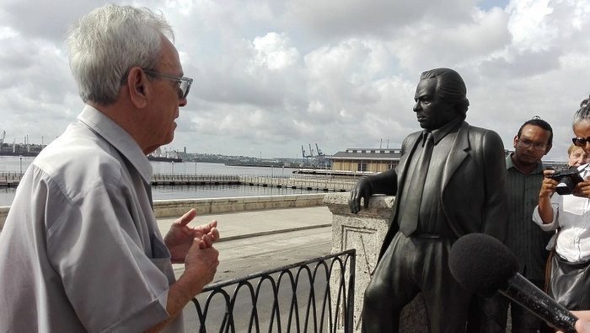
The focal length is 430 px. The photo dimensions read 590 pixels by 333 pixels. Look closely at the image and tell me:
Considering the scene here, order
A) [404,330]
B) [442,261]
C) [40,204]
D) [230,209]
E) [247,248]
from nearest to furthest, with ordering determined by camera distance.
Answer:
[40,204]
[442,261]
[404,330]
[247,248]
[230,209]

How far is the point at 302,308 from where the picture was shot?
6.14 m

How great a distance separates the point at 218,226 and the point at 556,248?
10080 millimetres

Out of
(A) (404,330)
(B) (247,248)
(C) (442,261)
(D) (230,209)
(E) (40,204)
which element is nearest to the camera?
(E) (40,204)

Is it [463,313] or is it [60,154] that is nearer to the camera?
[60,154]

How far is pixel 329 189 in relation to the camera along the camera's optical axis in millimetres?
57812

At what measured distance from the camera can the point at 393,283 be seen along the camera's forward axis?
2.82 m

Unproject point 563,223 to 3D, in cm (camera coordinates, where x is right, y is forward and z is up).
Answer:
(190, 303, -41)

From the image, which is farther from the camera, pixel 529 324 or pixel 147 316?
pixel 529 324

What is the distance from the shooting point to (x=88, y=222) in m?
1.11

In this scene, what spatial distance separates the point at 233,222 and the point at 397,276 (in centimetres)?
1073

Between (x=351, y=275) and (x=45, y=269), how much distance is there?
9.10 ft

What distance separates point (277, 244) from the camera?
10570 mm

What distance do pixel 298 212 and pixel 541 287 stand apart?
13408mm

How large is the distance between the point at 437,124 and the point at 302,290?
4.98 metres

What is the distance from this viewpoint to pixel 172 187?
64.3m

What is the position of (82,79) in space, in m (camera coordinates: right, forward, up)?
(-0.69, 1.39, 0.28)

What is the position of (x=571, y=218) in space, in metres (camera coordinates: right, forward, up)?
(1.93, 2.99, -0.36)

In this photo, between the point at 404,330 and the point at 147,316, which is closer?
the point at 147,316

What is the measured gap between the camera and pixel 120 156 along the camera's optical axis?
4.54 ft

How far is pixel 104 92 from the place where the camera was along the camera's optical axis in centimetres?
138

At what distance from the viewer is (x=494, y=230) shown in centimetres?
258

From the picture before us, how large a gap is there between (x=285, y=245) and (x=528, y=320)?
745 cm
